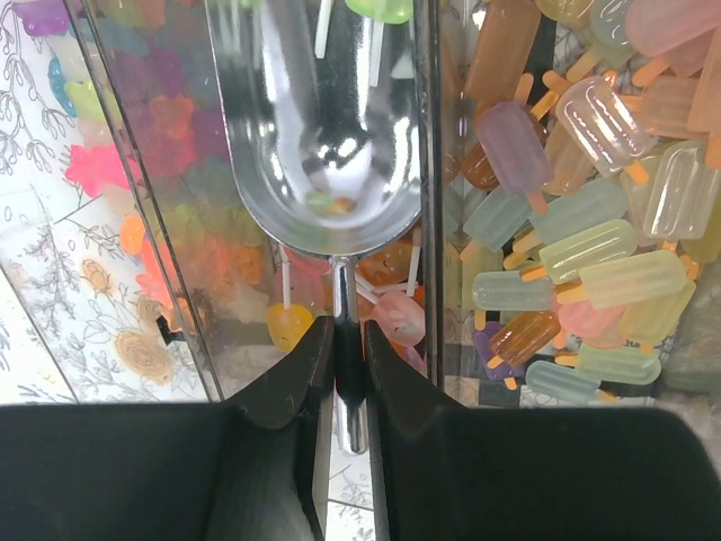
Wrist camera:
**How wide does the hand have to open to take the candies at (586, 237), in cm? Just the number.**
1.2

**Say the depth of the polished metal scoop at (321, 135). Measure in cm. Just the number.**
13.5

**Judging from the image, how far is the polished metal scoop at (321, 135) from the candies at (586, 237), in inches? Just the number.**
3.8

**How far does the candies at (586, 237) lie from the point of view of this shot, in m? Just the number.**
0.150

